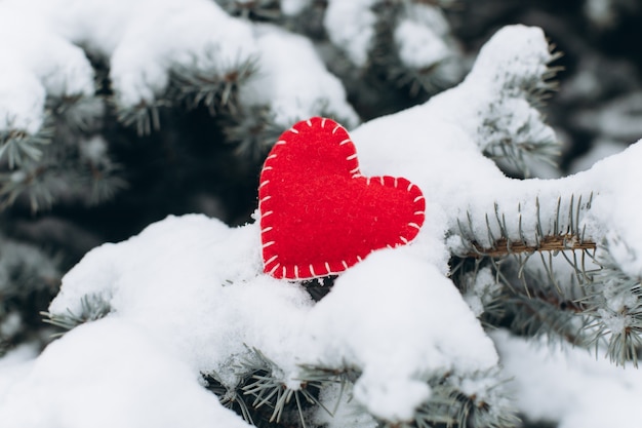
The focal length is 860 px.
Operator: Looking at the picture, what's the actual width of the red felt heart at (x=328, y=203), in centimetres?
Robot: Around 7.9 cm, I'd say.
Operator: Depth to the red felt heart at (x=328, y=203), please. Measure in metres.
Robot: The depth is 0.415 m.
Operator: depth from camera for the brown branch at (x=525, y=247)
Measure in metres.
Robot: Around 0.408 m.
